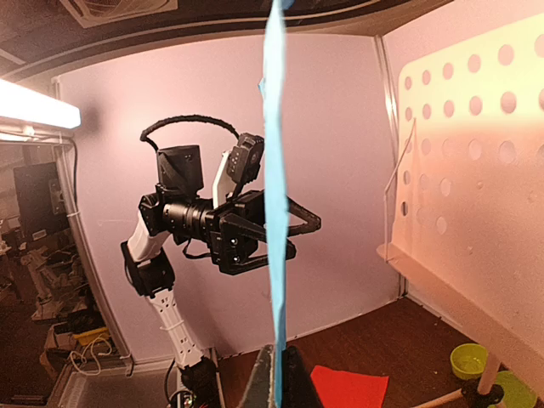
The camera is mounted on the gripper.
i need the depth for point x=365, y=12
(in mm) 2737 millimetres
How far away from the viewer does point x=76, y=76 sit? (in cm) 61.3 centimetres
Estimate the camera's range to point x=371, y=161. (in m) 0.900 metres
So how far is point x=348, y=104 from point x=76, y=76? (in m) 0.816 metres
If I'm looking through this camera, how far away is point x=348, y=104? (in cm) 84.7 centimetres
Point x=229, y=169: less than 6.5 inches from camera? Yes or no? No
